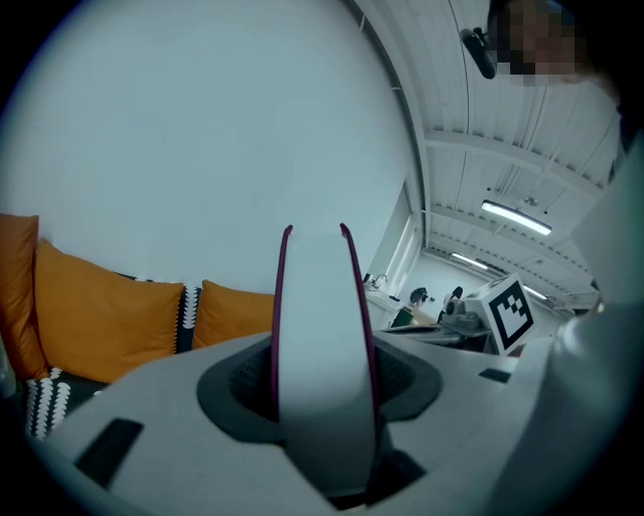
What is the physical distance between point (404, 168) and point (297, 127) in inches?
63.01

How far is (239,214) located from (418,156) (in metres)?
2.634

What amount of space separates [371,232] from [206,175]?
4.609 ft

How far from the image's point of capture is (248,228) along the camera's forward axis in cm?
60.6

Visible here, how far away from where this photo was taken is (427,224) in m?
3.416

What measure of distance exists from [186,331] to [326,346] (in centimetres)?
68.0

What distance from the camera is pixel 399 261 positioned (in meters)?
3.184

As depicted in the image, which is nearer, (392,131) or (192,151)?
(192,151)

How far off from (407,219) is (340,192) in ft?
8.724

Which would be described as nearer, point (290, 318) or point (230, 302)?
point (290, 318)

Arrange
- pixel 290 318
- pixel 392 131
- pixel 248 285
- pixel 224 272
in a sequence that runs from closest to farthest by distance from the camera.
pixel 290 318 < pixel 224 272 < pixel 248 285 < pixel 392 131

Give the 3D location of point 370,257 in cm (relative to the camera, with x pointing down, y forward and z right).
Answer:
(-0.2, 169.0, 59.3)

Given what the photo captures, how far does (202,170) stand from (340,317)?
2.016 feet

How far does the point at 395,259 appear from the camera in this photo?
3156mm

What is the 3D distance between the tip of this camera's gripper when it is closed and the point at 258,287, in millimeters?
724

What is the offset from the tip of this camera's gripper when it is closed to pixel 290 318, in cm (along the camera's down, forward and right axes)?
(-1.6, -2.1, -2.6)

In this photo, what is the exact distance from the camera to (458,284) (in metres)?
4.009

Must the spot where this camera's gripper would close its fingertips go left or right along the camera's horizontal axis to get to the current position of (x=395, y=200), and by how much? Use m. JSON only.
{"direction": "right", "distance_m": 0.932}

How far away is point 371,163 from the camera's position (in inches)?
42.03

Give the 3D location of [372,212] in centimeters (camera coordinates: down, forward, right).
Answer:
(-42.6, 134.3, 50.2)

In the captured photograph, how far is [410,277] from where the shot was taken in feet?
16.520

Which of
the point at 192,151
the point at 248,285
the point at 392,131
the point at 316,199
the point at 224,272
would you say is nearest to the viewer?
the point at 192,151

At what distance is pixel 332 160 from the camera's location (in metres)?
0.791

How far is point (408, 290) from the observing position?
494.8 cm

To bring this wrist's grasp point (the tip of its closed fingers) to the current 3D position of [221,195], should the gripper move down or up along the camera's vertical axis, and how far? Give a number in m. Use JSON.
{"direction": "up", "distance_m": 0.285}

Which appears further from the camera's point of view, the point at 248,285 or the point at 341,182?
the point at 341,182

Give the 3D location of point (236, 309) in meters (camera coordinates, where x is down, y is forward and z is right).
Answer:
(0.196, 0.511, -0.307)
